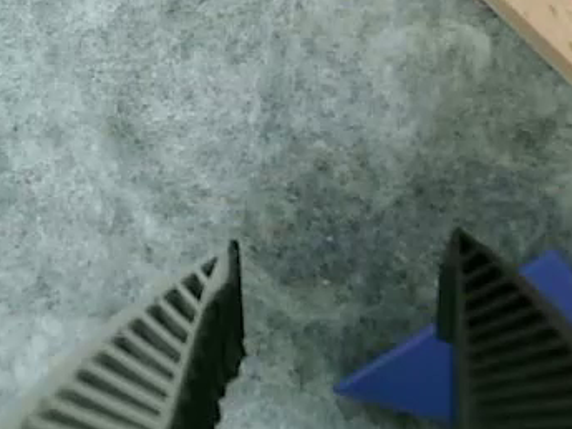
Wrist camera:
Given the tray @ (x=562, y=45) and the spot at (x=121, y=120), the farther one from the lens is the spot at (x=121, y=120).
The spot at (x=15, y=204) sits 0.161 m from the camera.
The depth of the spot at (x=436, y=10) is 0.145 m.
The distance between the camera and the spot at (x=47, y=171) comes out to 0.160 m.
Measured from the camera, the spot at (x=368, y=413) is 0.143 m away.
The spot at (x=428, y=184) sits 0.144 m from the camera.
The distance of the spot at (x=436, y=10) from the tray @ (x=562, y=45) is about 0.026 m.
